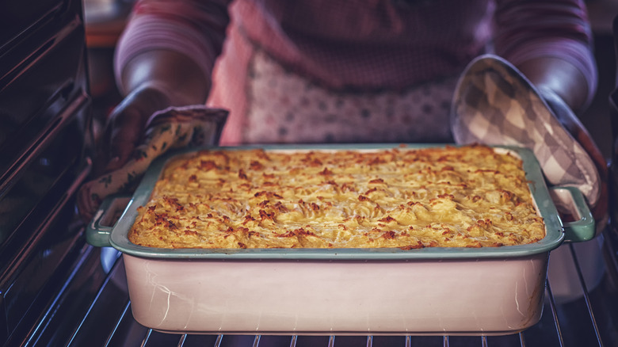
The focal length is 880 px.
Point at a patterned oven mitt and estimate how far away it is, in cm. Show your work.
Location: (527, 126)
Edges: (462, 75), (606, 189)
Span in pixels = √((606 - 462)² + (189 - 75)²) = 184 px
Actual span ≈ 16.5 cm
Depth = focal length · actual span / span in pixels = 880 · 16.5 / 184 = 78.9 cm
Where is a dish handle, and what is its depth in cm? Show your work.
Location: (574, 213)
Edges: (560, 186), (586, 240)
Span in pixels = √((586 - 560)² + (240 - 186)²) = 60 px
Actual span ≈ 4.7 cm
Depth = focal length · actual span / span in pixels = 880 · 4.7 / 60 = 68.9 cm
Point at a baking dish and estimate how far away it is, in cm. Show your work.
Location: (340, 279)
Edges: (90, 243), (593, 235)
Span in pixels = √((593 - 90)² + (243 - 235)²) = 503 px
Actual span ≈ 35.5 cm
Depth = focal length · actual span / span in pixels = 880 · 35.5 / 503 = 62.1 cm
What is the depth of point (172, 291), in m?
0.627
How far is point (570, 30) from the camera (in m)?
1.056
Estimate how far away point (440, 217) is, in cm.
68.5
